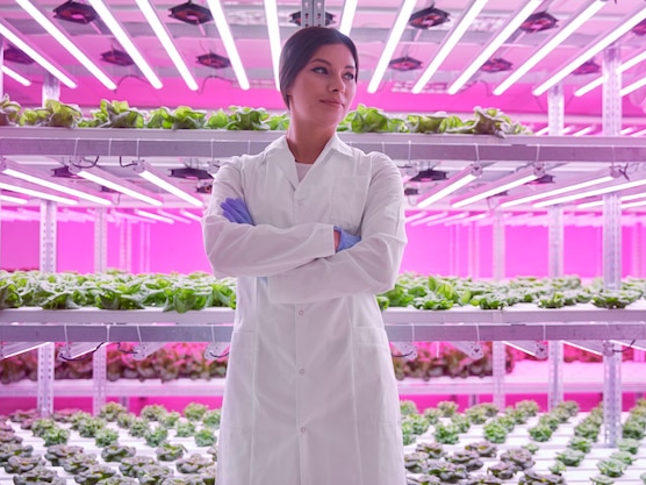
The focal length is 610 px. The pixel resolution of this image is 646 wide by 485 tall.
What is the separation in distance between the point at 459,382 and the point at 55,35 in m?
3.59

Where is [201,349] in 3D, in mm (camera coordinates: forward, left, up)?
(4502, 898, -791)

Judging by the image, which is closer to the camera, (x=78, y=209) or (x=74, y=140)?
(x=74, y=140)

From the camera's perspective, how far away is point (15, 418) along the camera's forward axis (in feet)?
13.4

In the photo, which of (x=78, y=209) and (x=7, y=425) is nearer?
(x=7, y=425)

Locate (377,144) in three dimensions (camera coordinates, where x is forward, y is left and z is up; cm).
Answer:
(276, -24, 44)

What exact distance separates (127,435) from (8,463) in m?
0.78

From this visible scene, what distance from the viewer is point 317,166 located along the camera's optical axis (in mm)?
2078

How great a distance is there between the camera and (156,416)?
13.3 ft

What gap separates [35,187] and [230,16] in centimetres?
250

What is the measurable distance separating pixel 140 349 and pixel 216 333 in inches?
13.7

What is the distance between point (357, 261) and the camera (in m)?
1.89

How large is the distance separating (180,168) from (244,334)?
142 cm

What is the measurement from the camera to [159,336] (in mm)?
2658

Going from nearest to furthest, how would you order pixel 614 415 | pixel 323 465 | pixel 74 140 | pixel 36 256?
pixel 323 465, pixel 74 140, pixel 614 415, pixel 36 256

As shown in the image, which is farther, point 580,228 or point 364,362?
point 580,228

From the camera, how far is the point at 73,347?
300cm

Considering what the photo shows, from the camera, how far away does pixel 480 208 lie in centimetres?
468

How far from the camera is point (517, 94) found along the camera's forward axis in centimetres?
726

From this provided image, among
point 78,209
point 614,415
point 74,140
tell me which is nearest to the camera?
point 74,140

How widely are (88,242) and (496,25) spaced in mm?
5044

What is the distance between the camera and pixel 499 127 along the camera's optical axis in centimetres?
289

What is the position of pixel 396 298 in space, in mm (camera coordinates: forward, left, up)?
(3049, -368, -278)
